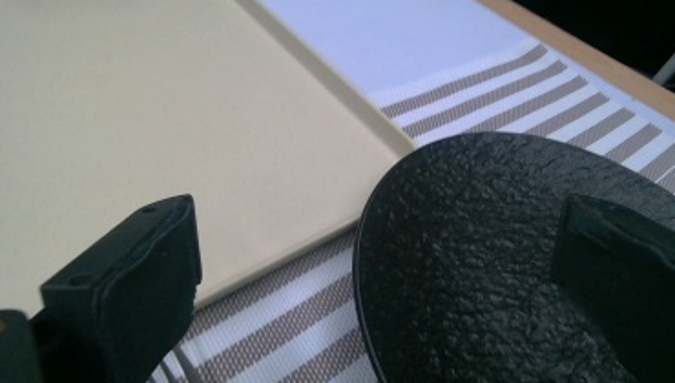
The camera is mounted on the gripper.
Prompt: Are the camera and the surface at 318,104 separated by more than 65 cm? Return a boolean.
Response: False

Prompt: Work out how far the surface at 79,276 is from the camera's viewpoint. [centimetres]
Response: About 6.0 cm

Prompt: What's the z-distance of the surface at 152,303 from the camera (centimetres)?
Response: About 7.1 cm

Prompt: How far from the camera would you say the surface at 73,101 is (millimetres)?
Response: About 239 mm

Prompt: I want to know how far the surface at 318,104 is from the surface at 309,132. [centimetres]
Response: About 2.9 cm

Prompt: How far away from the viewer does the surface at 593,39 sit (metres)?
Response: About 1.598 m

